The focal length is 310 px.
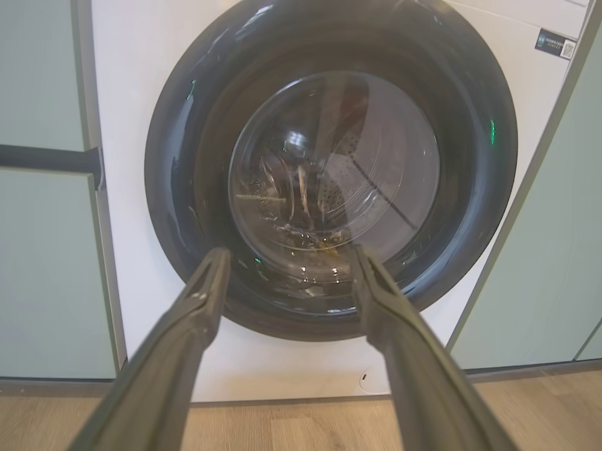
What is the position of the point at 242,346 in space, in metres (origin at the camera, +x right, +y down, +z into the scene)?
(-0.100, 0.207, 0.526)

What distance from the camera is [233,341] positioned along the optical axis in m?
0.517

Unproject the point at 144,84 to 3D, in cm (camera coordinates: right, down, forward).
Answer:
(-17.4, -15.6, 33.1)

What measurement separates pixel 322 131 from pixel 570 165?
1.401 feet

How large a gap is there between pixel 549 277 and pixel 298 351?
51.8 centimetres

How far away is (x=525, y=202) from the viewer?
1.668ft

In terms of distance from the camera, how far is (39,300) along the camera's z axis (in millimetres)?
441

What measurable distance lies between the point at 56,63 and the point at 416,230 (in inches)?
19.58

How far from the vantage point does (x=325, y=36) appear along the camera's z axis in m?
0.323

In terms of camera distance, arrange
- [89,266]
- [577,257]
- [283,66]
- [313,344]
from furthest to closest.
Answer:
1. [577,257]
2. [313,344]
3. [89,266]
4. [283,66]

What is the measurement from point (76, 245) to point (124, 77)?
23.8cm

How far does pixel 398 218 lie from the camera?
1.551ft

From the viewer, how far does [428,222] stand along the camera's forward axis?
45.8 cm

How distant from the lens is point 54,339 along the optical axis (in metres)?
0.479

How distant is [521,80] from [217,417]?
0.753m

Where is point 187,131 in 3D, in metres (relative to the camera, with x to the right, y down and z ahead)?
(-0.126, -0.104, 0.336)

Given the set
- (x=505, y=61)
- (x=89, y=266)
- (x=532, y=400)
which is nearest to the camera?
(x=505, y=61)

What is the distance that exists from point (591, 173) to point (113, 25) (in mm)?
732

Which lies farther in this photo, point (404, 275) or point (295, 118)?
point (404, 275)

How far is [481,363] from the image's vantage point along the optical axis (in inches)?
27.34

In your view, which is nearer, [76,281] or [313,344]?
[76,281]

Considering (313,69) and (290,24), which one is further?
(313,69)

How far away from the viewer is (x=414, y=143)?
1.385 ft
